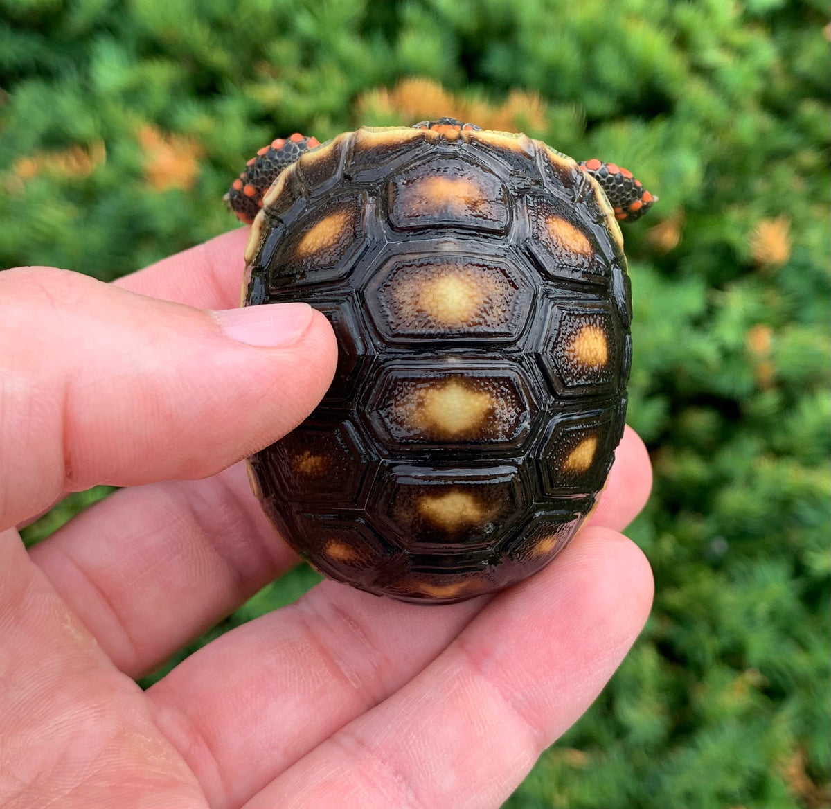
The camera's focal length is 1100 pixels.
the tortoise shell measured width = 1.9 inches
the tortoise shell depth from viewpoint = 5.1 inches
